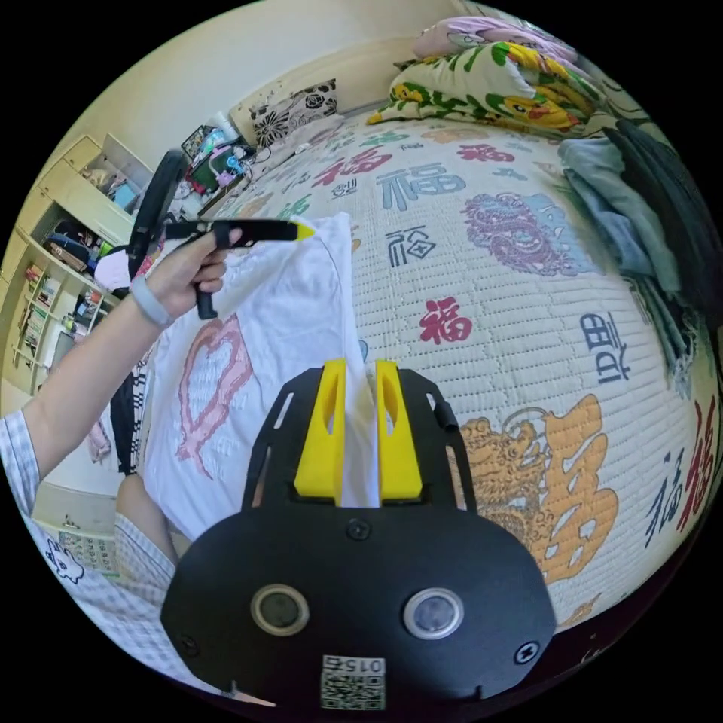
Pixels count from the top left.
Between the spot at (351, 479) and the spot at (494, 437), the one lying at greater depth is the spot at (351, 479).
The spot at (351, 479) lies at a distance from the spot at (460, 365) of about 143 mm.
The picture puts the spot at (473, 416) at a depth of 157 mm.
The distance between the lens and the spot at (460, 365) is 174 mm.
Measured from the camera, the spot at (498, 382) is 156 mm away.
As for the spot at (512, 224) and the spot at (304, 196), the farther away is the spot at (304, 196).
